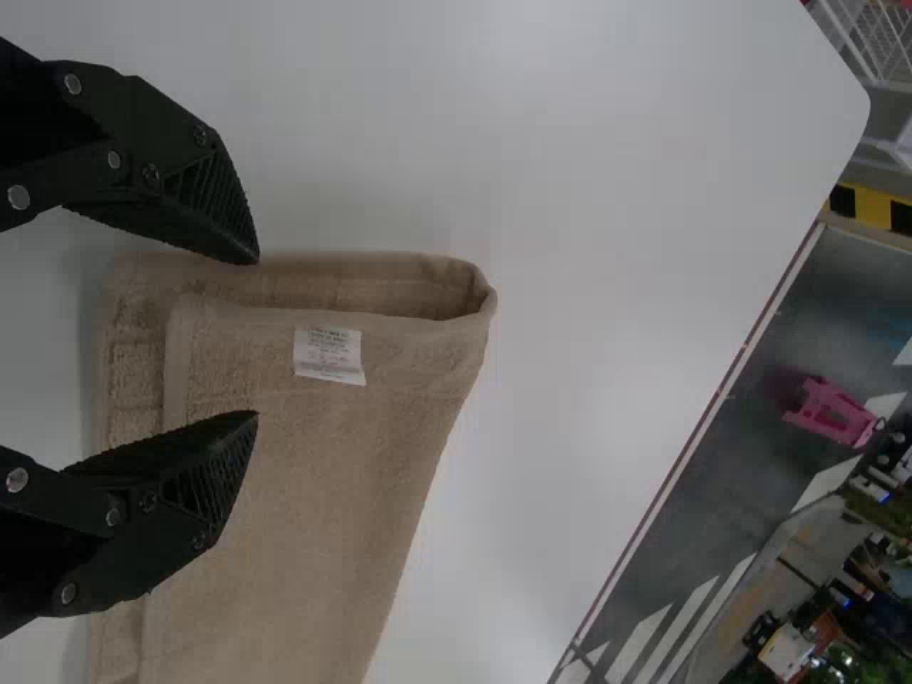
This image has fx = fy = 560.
Is the small white label small enough across to fit a 0.5 inches opening?
Answer: no
Work out how far the cloth seen at (x=289, y=599) is from the small white label seen at (x=328, y=352).
Answer: ~6.9 inches
Which is nearer to us in this shot, the small white label or the cloth seen at (x=289, y=599)?
Answer: the small white label
